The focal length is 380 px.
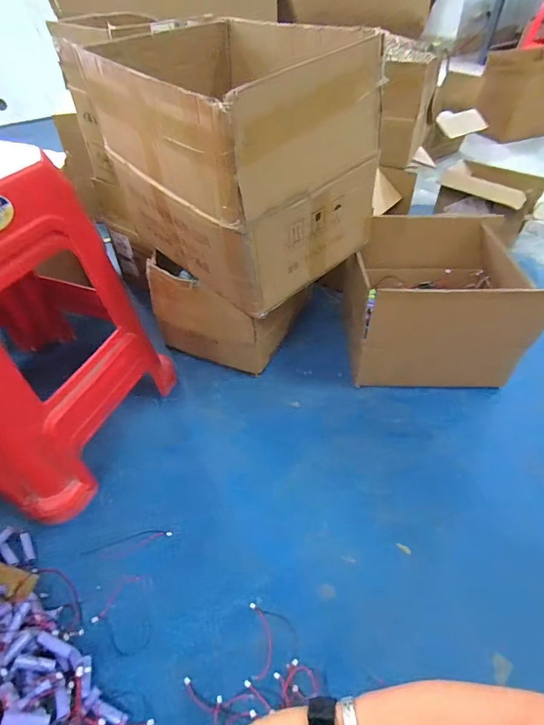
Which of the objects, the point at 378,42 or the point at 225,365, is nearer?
the point at 378,42

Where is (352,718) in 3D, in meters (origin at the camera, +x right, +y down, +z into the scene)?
(0.061, 0.270, 0.291)

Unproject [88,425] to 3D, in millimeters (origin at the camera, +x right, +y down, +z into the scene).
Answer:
(-316, 108, 661)

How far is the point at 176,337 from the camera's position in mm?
899

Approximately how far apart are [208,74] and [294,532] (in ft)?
2.988

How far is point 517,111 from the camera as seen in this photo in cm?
179.9

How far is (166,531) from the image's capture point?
665 millimetres

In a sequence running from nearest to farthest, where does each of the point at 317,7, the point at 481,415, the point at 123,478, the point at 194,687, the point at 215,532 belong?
1. the point at 194,687
2. the point at 215,532
3. the point at 123,478
4. the point at 481,415
5. the point at 317,7

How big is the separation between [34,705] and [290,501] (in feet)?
1.426

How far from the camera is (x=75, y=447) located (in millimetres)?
651

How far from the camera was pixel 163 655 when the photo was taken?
21.45 inches

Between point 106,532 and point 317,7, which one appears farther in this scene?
point 317,7

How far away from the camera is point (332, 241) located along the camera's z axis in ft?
2.275

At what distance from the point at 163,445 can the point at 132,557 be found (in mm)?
202

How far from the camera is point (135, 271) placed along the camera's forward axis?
1096mm

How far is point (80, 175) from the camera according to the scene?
118.8 cm

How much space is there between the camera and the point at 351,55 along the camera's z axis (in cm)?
50.9

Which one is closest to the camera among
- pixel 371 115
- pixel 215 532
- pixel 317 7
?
pixel 371 115

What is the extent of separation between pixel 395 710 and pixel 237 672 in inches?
12.91

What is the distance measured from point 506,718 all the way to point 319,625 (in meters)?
0.362

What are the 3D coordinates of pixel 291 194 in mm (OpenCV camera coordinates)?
(29, -246, 562)

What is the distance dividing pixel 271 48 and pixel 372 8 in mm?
1370

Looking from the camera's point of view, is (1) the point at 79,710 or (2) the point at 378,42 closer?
(1) the point at 79,710
